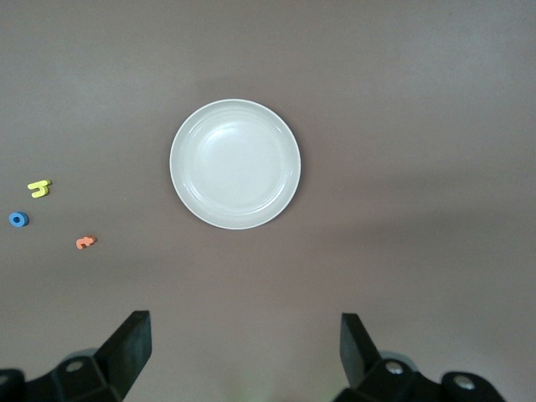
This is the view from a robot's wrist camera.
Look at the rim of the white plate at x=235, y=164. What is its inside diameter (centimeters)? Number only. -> 18.7
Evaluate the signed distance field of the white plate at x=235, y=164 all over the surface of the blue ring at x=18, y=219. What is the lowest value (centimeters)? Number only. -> 26.1
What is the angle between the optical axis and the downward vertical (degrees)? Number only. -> 14
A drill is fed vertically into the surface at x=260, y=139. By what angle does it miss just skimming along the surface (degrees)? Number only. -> 87
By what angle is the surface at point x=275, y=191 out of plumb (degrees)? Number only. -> 67
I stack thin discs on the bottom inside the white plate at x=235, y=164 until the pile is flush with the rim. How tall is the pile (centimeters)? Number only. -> 1.8
